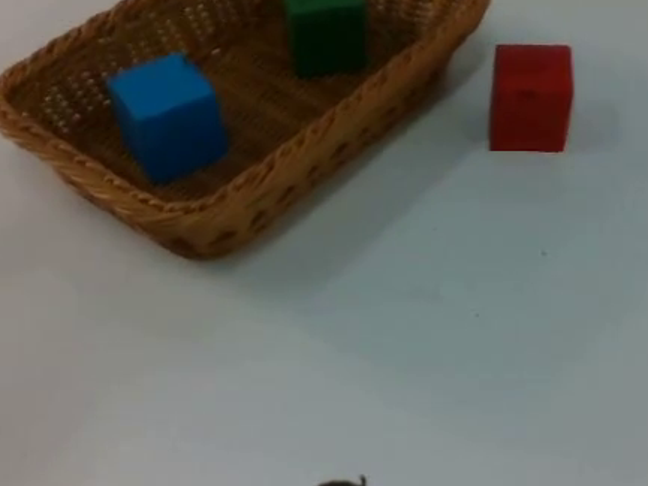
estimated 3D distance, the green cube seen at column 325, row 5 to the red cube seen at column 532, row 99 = 6.0 inches
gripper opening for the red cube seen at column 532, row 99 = 1.9 inches
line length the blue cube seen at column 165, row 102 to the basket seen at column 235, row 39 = 5.7 inches
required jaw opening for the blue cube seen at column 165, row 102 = 2.4 inches
